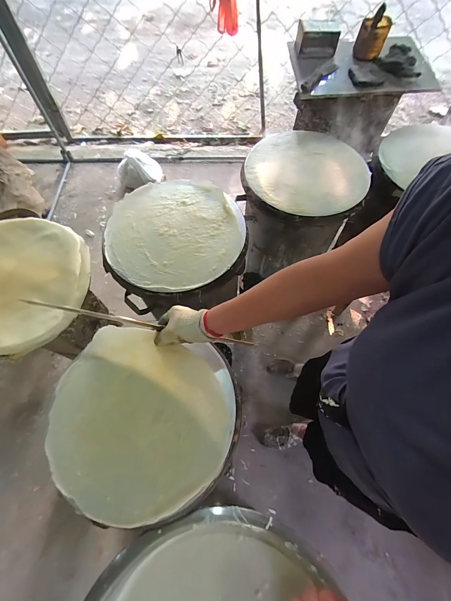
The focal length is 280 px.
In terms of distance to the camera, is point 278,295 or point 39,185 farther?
point 39,185

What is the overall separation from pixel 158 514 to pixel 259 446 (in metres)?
0.885

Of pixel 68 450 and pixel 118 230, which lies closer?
pixel 68 450

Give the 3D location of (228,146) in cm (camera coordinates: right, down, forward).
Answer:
(2.5, -128.8, 230.5)

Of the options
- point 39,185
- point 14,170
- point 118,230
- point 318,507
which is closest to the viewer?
point 118,230

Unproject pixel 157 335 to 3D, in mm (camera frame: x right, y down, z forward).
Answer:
(-137, 71, 553)

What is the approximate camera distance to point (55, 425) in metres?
0.575

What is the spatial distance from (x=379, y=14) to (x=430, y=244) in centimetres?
123.3

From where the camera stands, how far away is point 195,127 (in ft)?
8.267

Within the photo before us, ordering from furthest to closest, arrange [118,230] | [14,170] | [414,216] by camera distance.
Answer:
[14,170] > [118,230] > [414,216]

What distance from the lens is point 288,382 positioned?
1399mm

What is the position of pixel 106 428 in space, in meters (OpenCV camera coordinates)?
(-0.243, 0.261, 0.562)

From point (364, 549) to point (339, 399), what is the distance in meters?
1.158

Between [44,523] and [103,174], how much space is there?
2162 millimetres

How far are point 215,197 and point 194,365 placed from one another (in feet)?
1.696

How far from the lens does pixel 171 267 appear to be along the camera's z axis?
28.40 inches

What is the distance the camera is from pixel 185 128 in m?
2.527

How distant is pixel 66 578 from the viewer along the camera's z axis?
3.784ft

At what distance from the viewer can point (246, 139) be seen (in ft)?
7.795

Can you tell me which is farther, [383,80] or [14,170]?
[14,170]

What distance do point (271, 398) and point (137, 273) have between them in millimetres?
980

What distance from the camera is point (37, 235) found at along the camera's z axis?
2.534 feet

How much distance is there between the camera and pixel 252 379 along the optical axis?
1.407 metres
